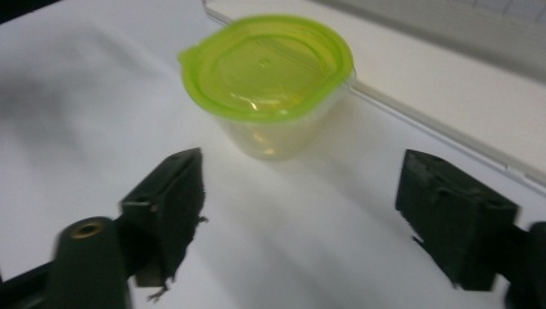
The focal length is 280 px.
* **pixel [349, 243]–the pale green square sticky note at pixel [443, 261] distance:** no pale green square sticky note visible
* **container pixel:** [271, 84]
